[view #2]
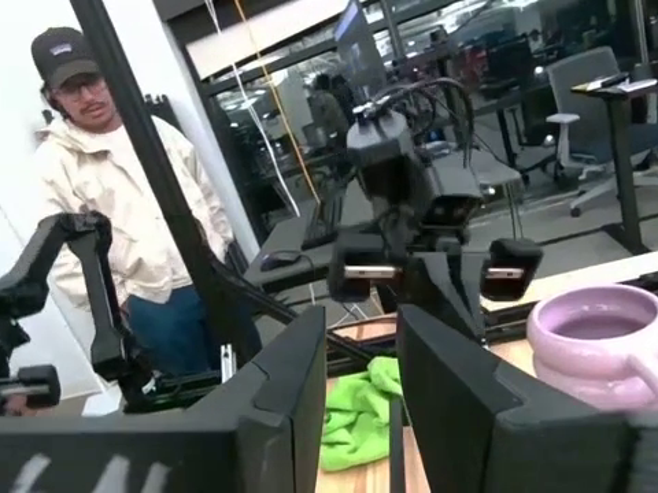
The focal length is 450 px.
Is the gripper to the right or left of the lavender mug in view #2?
left
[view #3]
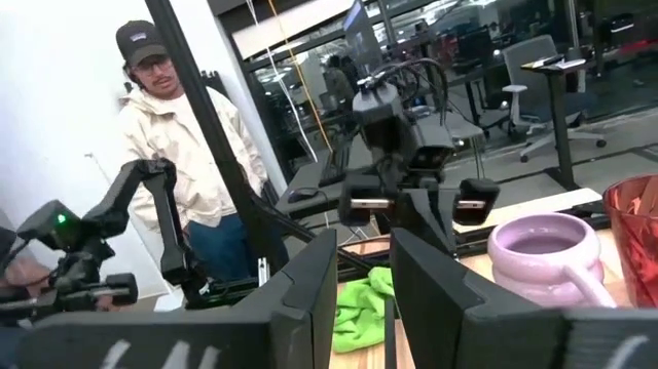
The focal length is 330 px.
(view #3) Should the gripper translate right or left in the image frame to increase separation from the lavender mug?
left
